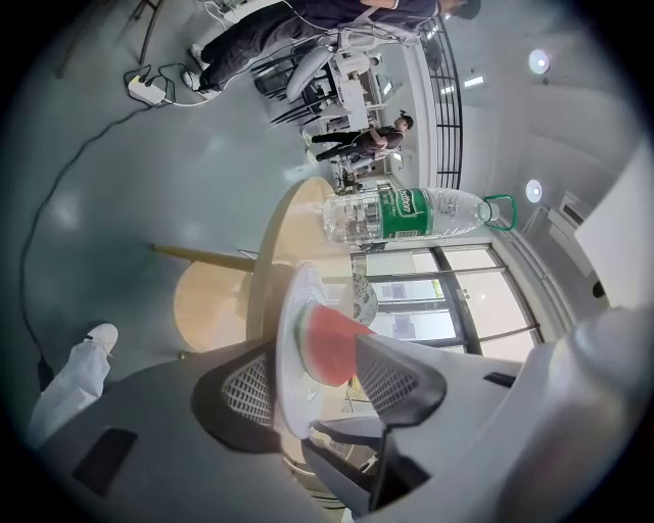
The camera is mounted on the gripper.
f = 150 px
- How much is the distance from the point at (258, 185) to the red watermelon wedge @ (327, 346)? Give it in centimetres. Digits only.
= 133.5
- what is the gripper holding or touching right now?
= it has its jaws around a piece of red watermelon, and seems to be touching it.
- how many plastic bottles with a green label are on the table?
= there's just one bottle with a green label.
- Which is closer to where the photo was taken from, the point at (351, 341) or the point at (250, 170)?
= point at (351, 341)
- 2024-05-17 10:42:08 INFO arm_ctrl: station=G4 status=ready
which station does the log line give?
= the log line gives station G4.
- Nearer to camera: the point at (427, 163), or the red watermelon wedge @ (327, 346)?
= red watermelon wedge @ (327, 346)
- How far are the point at (311, 117) and the point at (351, 341) from each other? Give it in centimetres. Digits only.
= 327.8
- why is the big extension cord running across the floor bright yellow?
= the cord on the floor is actually dark, not bright yellow.
